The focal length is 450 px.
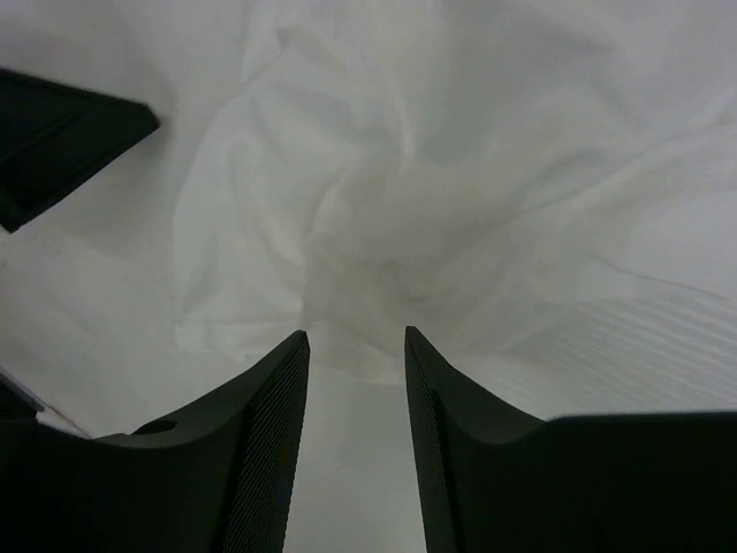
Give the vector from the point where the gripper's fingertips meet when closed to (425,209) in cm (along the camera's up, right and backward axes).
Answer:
(4.9, 2.8, -4.2)

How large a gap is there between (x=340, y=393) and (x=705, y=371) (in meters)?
0.149

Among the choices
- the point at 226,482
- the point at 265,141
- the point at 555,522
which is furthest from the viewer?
the point at 265,141

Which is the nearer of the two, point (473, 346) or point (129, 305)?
point (473, 346)

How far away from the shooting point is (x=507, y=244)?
0.179m

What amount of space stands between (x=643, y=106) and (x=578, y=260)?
0.057 meters

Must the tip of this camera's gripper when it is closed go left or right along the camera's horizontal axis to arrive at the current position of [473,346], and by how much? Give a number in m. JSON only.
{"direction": "right", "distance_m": 0.048}

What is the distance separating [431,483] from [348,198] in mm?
144

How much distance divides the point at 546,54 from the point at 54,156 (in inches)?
8.18

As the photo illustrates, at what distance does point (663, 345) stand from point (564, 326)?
1.33 inches

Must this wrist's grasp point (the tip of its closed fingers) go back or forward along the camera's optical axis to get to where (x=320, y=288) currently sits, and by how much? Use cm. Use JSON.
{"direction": "forward", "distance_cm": 6.9}

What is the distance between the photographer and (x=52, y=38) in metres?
0.272

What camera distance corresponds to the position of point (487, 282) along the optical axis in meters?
0.185

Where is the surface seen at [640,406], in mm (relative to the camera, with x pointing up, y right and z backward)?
(-47, 101, -168)

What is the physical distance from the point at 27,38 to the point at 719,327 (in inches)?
15.62

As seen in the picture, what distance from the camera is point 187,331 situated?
259 millimetres

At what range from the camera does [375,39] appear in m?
0.189

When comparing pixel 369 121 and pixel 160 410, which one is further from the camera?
pixel 160 410

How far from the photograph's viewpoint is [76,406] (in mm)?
315

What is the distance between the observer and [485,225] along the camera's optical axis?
182 millimetres

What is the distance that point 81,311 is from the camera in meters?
0.298

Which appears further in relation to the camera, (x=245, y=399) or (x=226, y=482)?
(x=245, y=399)

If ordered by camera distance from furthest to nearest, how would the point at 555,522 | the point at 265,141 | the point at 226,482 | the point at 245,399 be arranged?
the point at 265,141
the point at 245,399
the point at 226,482
the point at 555,522

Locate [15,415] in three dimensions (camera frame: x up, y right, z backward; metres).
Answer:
(-0.098, -0.260, -0.327)

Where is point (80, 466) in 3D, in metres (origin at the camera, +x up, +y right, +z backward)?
(-0.017, -0.026, -0.040)

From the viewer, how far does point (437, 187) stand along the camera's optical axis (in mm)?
188

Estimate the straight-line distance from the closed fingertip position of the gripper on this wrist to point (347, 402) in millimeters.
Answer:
83
